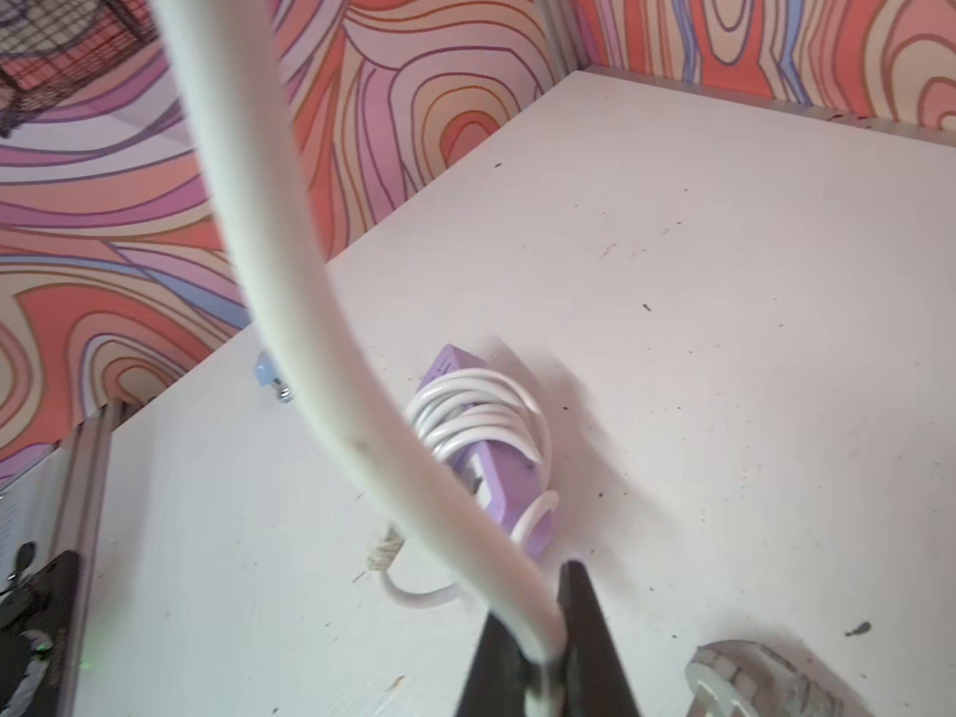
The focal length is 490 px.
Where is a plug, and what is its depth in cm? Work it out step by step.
Position in the image: (752, 690)
Endpoints: (693, 697), (835, 697)
Apparent size = 835 − 693 = 142 px
Actual size ≈ 5.4 cm
Distance from the camera = focal length × actual size ÷ apparent size = 490 × 5.4 ÷ 142 = 18.6 cm
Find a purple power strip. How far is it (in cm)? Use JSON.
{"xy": [492, 464], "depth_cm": 24.9}
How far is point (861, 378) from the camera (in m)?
0.275
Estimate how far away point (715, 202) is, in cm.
41.1
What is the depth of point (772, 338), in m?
0.311
